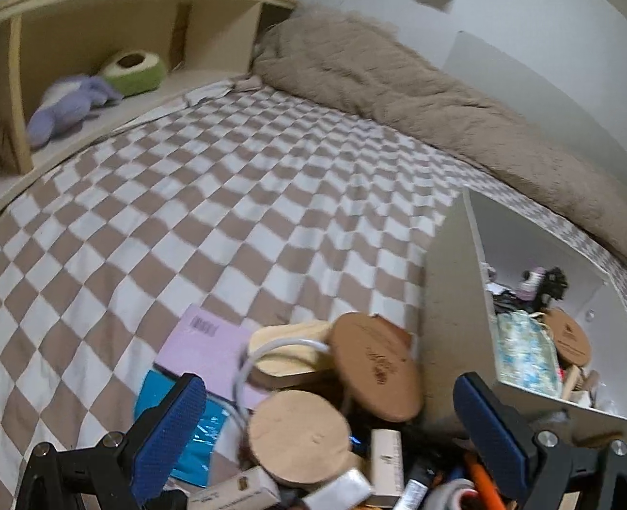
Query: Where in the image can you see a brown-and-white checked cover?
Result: (232,210)
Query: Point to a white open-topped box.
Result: (451,307)
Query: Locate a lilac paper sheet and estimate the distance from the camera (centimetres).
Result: (203,346), 20.8 cm
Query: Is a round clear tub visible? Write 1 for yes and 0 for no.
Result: 0
